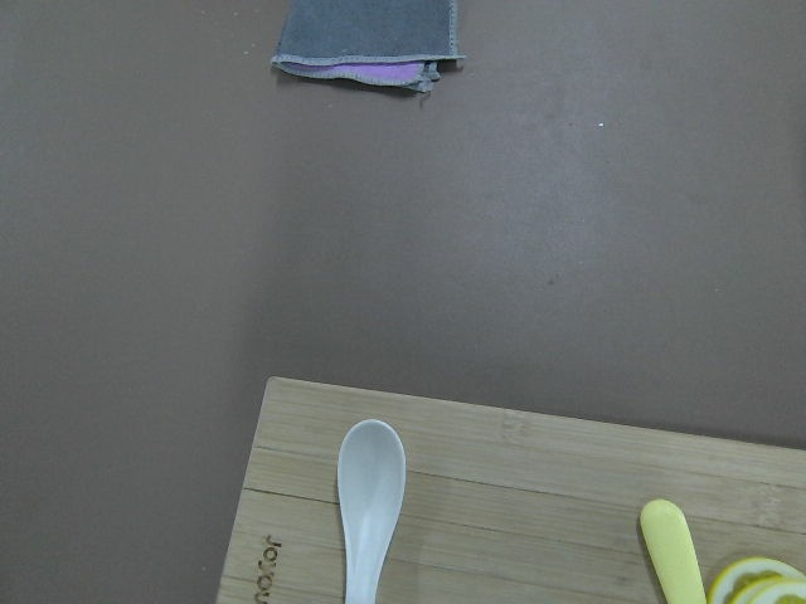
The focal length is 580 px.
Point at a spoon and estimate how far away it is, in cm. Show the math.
Position in the image: (370, 456)
Edge pixels: (341, 511), (398, 511)
Size in the image = 398 - 341 = 57 px
True size: about 2.9 cm
Distance = focal length * true size / size in the image = 580 * 2.9 / 57 = 29.5 cm
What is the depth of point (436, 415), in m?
0.327
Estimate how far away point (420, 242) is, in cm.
38.2
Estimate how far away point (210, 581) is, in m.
0.318
